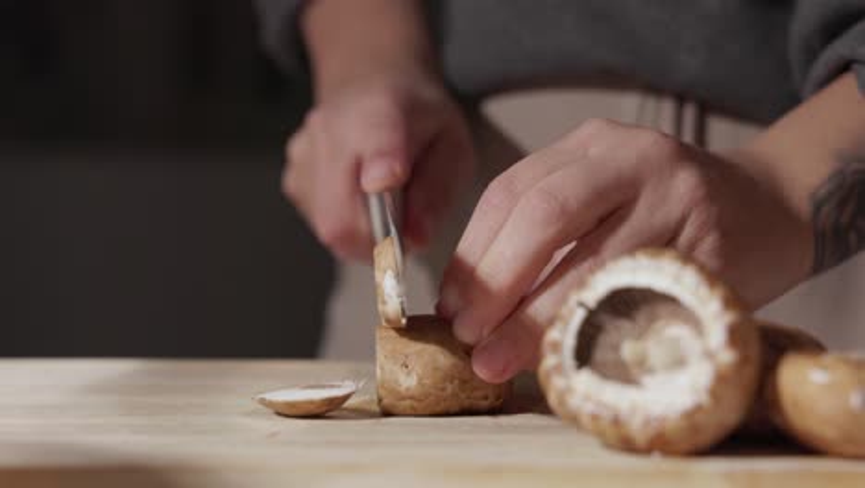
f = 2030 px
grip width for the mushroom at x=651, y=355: 6.1 cm
